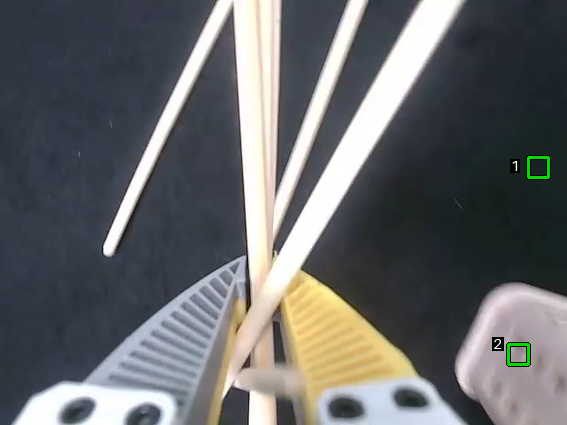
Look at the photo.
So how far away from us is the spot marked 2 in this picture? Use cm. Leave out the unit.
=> 19.7
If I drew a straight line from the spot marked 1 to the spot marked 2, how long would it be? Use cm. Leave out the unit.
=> 9.4
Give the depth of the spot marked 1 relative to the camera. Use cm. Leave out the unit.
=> 20.7
